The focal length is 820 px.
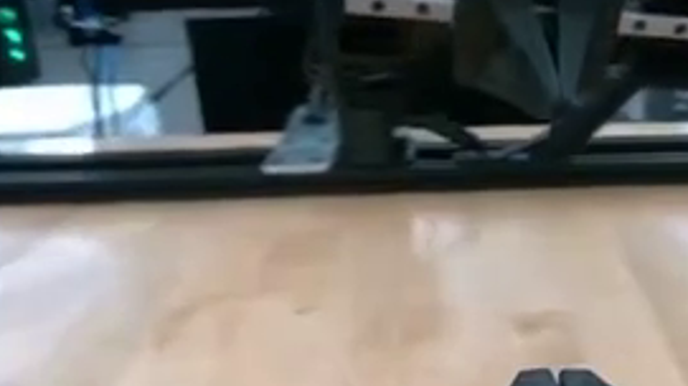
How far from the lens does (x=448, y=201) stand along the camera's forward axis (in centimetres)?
66.4

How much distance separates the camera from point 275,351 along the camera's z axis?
0.47 m

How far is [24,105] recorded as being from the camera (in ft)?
6.49

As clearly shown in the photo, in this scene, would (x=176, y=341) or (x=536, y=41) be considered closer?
(x=536, y=41)

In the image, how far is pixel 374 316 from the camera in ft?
1.62

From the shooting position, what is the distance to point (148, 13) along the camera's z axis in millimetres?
1160

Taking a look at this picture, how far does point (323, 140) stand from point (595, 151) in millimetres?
240

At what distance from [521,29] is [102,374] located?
285 mm

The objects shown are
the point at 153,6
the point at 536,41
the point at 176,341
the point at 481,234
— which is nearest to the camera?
the point at 536,41

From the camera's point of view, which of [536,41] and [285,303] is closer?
[536,41]

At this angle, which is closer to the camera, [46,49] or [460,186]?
[460,186]

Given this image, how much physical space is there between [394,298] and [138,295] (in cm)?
16.6

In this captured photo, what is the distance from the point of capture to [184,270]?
0.58m

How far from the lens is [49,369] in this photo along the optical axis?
47.1 cm

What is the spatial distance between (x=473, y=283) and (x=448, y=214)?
123mm

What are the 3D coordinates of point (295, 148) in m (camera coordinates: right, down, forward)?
(-0.038, -0.037, 0.734)

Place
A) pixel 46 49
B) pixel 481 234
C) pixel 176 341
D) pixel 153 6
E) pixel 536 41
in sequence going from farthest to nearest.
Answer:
pixel 46 49 → pixel 153 6 → pixel 481 234 → pixel 176 341 → pixel 536 41

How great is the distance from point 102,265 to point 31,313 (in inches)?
2.89

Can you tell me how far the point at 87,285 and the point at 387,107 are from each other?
25.7cm

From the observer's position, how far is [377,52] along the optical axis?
0.40 metres

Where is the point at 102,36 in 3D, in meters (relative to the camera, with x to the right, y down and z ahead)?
(-0.316, -0.206, 1.209)

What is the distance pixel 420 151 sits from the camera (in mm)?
697

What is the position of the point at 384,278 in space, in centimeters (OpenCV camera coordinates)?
(2.8, 5.6, 54.4)
